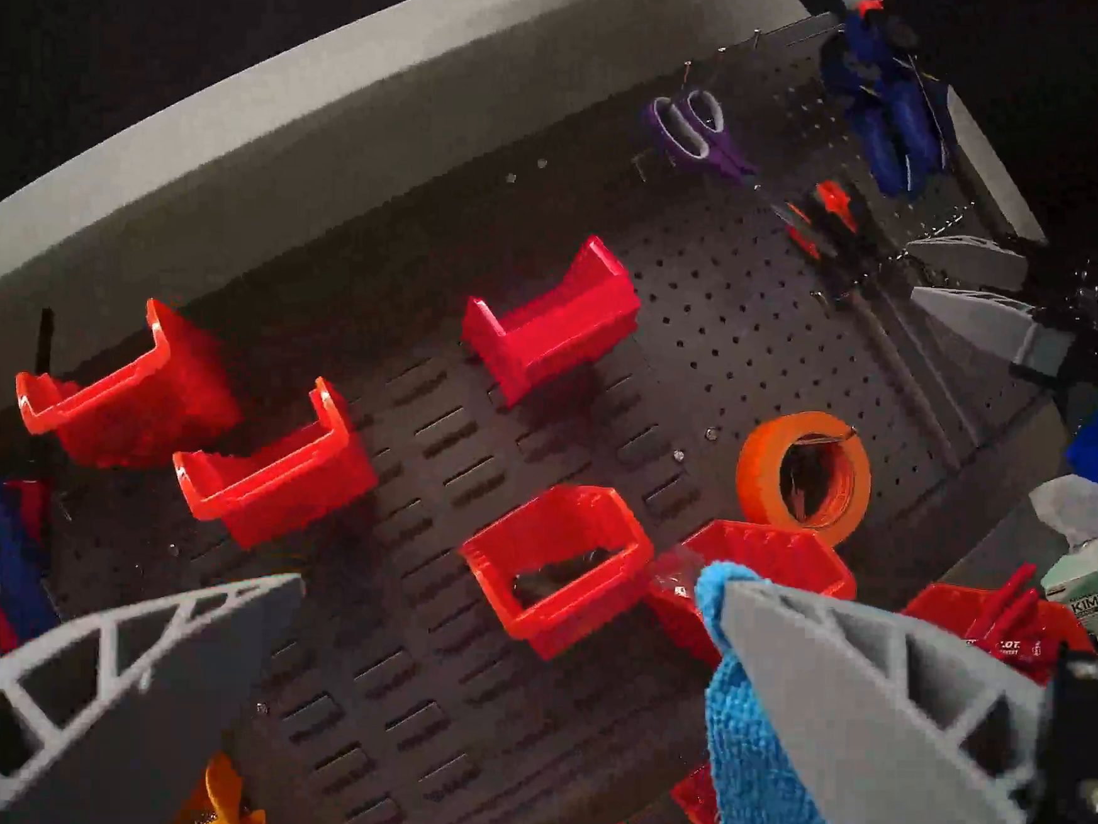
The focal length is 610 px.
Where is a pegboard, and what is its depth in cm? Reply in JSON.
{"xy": [416, 752], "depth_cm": 49.3}
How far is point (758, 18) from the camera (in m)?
0.768
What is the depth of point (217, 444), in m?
0.508
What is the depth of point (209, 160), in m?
0.658
